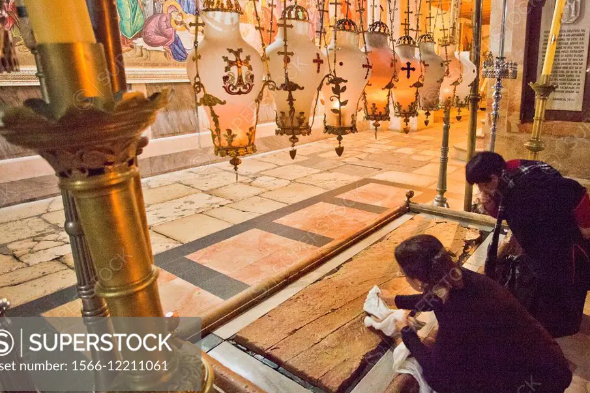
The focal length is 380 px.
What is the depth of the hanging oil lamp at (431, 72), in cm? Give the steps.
Opposite edges: (429, 34), (431, 110)
Real size ≈ 34.9 cm
Apparent size = √((431 - 429)² + (110 - 34)²) = 76 px
Distance from the camera = focal length × real size / apparent size = 380 × 34.9 / 76 = 174.5 cm
